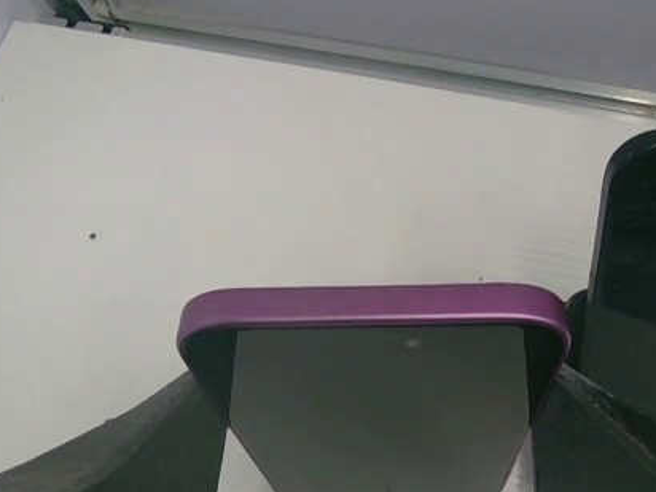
Q1. Who's closer to the camera, the spot at column 634, row 311 or the spot at column 40, row 124?
A1. the spot at column 634, row 311

Q2. Given 60 millimeters, is the spot at column 484, row 322 nearer the camera than that? Write 1 for yes and 0 for no.
A2. 0

Q3. For the log: distance between the spot at column 300, row 367 and the spot at column 40, row 124? A rough figure will do.
A3. 371 millimeters

Q4. Give me the range from the camera to the spot at column 300, row 367. A rough figure will do.
A4. 115 millimeters

Q5. how far the spot at column 58, row 18 from the spot at column 484, row 322
A rough figure will do.
A5. 482 millimeters

Q6. The spot at column 370, row 201 is how far from the camera? A rough figure will do.
A6. 353 millimeters

